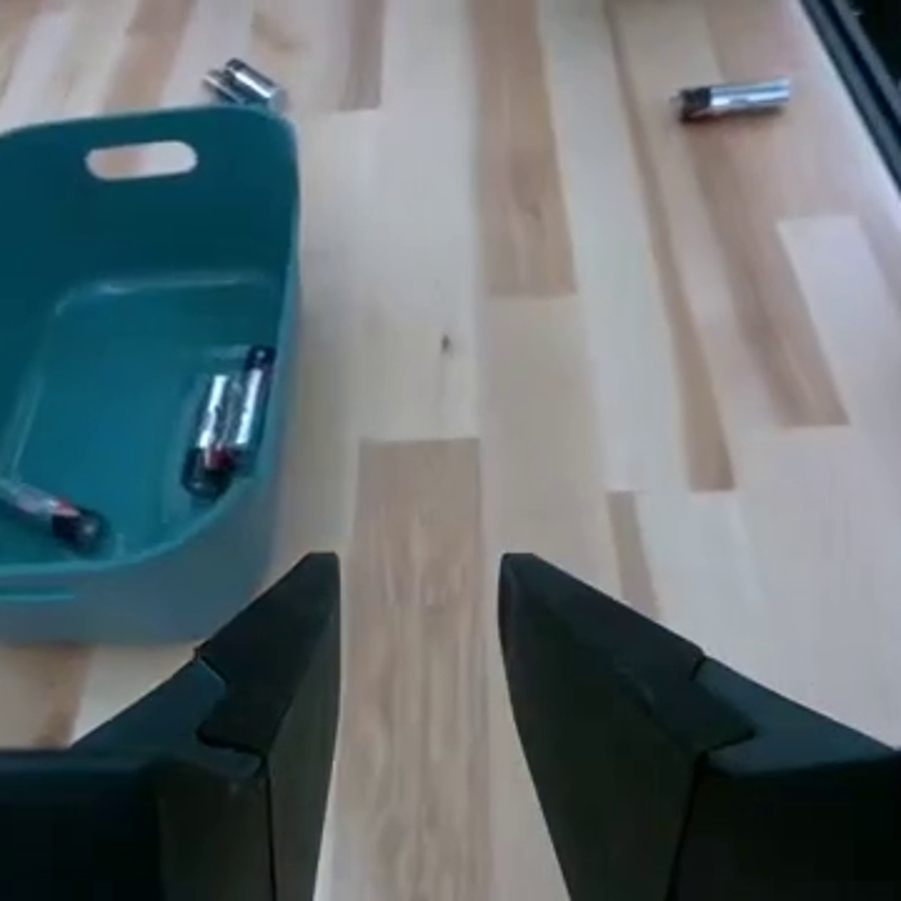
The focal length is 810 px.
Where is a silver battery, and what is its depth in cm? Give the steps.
Location: (714, 101)
Edges: (676, 105), (788, 94)
Span in pixels = sqrt((788 - 676)^2 + (105 - 94)^2) = 113 px
Physical span ≈ 5.2 cm
Depth = focal length * physical span / span in pixels = 810 * 5.2 / 113 = 37.3 cm
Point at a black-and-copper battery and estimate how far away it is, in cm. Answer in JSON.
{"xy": [208, 461], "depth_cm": 30.3}
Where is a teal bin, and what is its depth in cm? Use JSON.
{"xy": [78, 289], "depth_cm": 37.7}
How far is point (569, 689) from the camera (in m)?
0.081
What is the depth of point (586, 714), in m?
0.077
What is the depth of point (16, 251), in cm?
35.0
